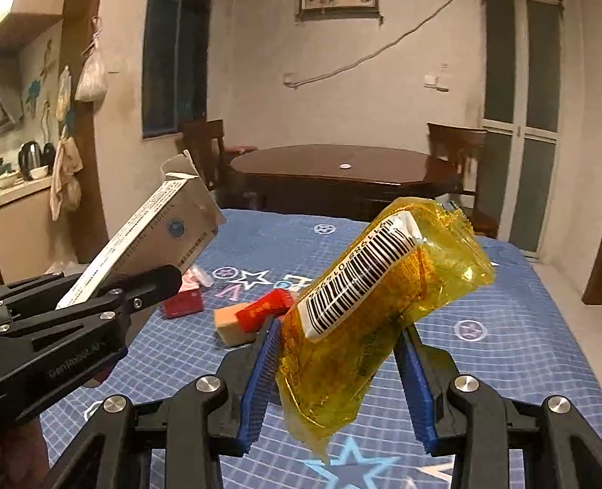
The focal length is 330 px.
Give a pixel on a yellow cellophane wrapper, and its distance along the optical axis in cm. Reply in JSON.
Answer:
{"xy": [380, 301], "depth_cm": 9.9}

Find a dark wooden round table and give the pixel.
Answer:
(343, 170)

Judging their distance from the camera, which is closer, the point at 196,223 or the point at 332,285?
the point at 332,285

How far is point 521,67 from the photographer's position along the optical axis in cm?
165.8

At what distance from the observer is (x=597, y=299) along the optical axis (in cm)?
145.2

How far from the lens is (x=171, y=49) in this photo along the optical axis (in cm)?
172.2

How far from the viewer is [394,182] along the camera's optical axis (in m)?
1.106

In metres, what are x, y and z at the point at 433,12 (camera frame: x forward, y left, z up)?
(1.667, -0.862, 1.603)

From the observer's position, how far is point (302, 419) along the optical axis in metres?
0.114

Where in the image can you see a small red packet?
(266, 308)

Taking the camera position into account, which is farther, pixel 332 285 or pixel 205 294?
pixel 205 294

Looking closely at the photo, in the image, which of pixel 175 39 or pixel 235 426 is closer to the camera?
pixel 235 426

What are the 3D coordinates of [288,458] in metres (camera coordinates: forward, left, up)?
(0.219, 0.015, -0.170)

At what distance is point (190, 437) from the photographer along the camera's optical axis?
5.7 cm

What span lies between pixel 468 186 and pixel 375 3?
4.818 ft

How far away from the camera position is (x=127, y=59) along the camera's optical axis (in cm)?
129.7

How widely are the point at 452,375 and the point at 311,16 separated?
2.506 m

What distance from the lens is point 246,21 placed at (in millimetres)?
2085

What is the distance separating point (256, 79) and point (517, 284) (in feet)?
7.708

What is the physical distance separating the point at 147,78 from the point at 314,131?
1.235 meters
